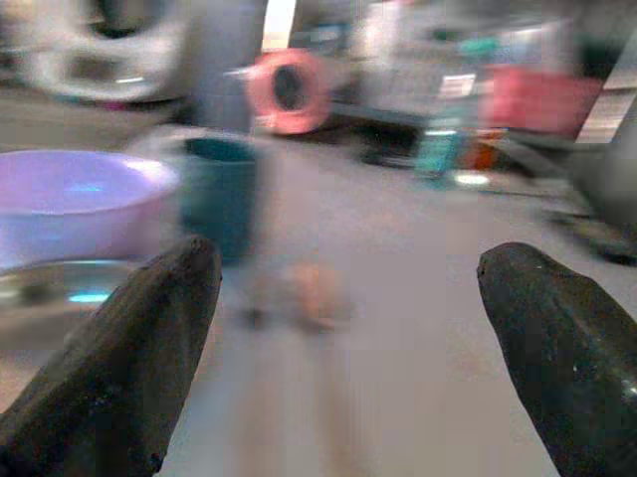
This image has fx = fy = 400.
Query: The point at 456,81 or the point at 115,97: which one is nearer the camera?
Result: The point at 456,81
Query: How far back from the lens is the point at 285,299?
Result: Roughly 29.5 cm
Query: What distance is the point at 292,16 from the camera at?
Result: Roughly 71.2 cm
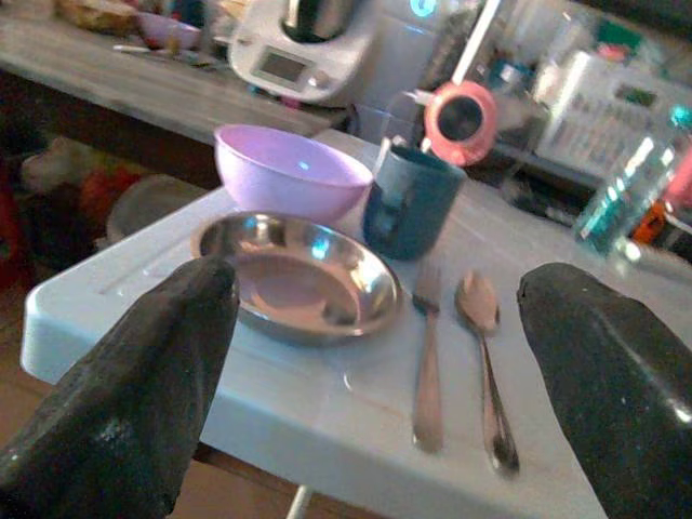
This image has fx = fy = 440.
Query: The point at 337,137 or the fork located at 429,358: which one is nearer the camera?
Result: The fork located at 429,358
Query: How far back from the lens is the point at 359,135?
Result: Roughly 114.3 cm
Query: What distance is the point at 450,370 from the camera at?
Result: Roughly 28.3 cm
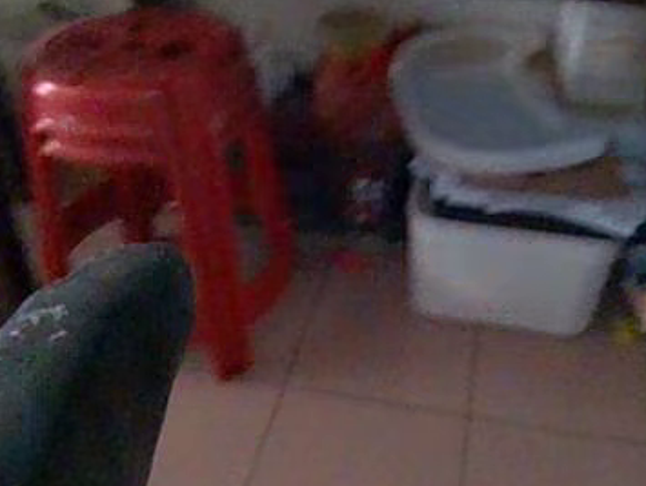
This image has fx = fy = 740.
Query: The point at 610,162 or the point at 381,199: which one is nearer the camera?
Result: The point at 610,162
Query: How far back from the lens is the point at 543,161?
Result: Roughly 102.7 cm
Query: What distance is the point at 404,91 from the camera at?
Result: Roughly 116.2 cm
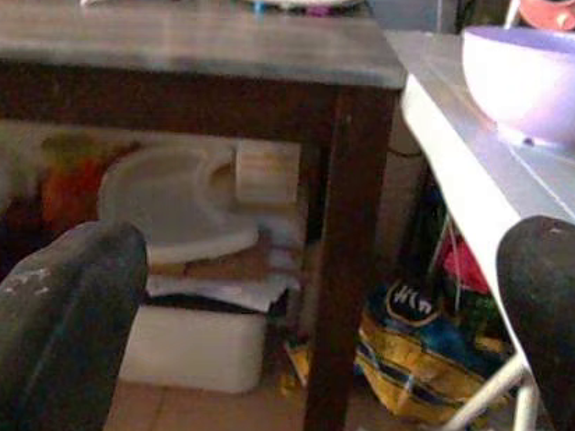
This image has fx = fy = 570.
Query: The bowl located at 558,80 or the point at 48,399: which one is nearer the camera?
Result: The point at 48,399
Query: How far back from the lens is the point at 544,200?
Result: Roughly 29.1 cm
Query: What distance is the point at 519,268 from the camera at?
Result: Roughly 9.4 cm
